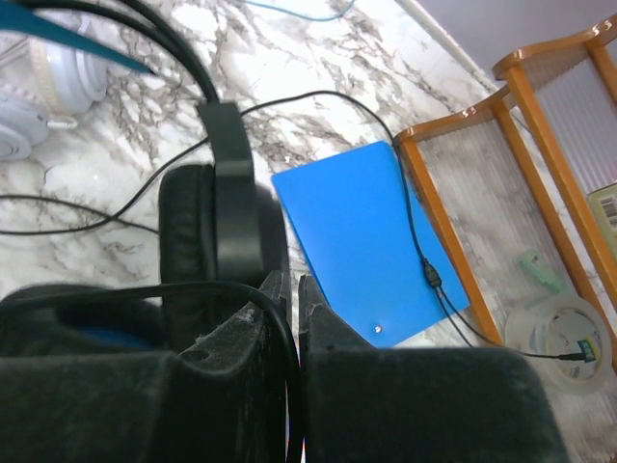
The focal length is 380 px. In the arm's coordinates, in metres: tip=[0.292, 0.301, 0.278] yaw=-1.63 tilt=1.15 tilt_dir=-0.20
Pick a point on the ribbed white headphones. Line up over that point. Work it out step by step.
Ribbed white headphones: at (71, 77)
Going straight down, the gripper lands at: (236, 317)
Gap right in the image ≈ -0.161 m
Gap up in the image ≈ 0.208 m
Image right, in the arm's axes = (cos(yaw), sin(yaw)) = (cos(-1.63), sin(-1.63)) = (-0.059, -0.998)
Image up, in the arm's axes = (-sin(yaw), cos(yaw)) = (0.998, -0.059)
Move = gap right * image right + gap up * image up = -0.161 * (-0.059, -0.998) + 0.208 * (0.998, -0.059) = (0.217, 0.148) m
Goal = tip + move = (0.292, 0.301) + (0.217, 0.148) = (0.509, 0.449) m
Distance to move = sqrt(0.217^2 + 0.148^2) = 0.263 m
Lined up to begin with (within 0.02 m)? 0.263 >= 0.02, so no
